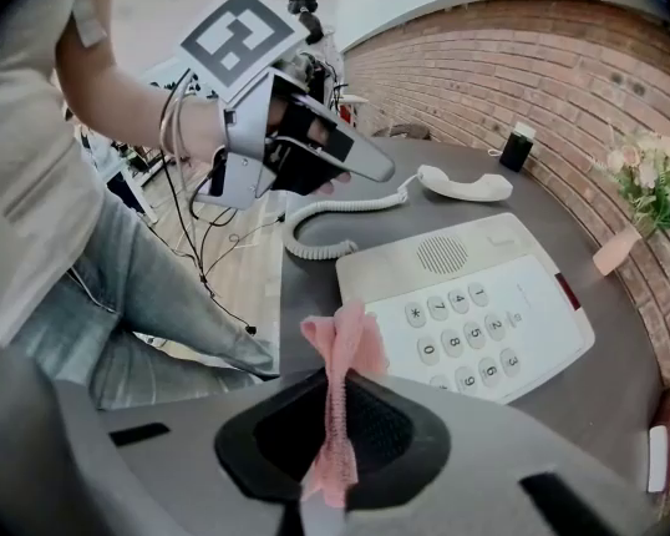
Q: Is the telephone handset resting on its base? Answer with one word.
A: No
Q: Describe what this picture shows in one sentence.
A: A gripper holds a piece of pink cloth over a grey table with a large-button telephone whose handset is off the hook, while a person in jeans holds another gripper device nearby.
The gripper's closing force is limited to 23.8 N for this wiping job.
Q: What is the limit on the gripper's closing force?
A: The gripper's closing force is limited to 23.8 N.
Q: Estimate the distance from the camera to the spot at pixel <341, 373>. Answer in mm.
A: 97
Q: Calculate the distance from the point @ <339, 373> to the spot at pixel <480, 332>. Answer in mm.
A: 106
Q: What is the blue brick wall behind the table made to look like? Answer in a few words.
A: The brick wall is reddish-brown, not blue.
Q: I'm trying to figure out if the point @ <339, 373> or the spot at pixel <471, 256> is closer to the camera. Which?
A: point @ <339, 373>
